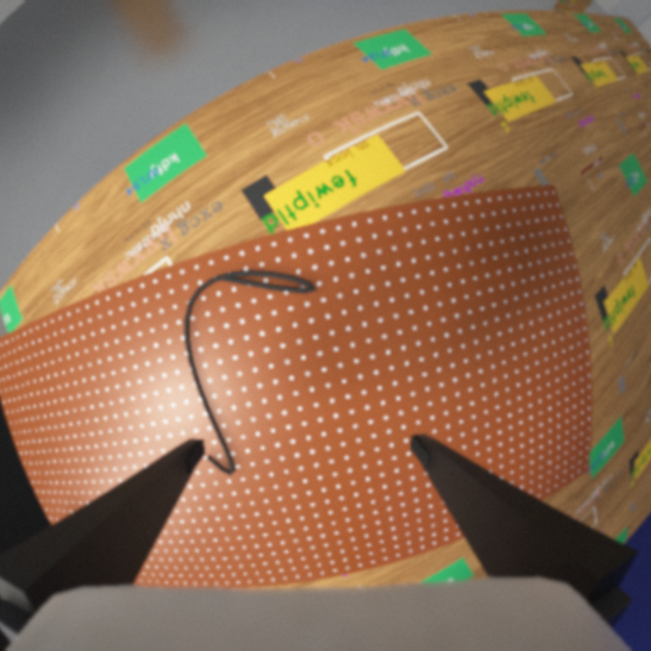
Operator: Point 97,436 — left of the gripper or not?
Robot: yes
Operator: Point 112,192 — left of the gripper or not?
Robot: yes
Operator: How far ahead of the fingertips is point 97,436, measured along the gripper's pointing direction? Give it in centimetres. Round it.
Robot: 8 centimetres
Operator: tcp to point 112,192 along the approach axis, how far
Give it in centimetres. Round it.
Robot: 8 centimetres
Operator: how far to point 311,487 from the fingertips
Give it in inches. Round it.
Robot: 4 inches
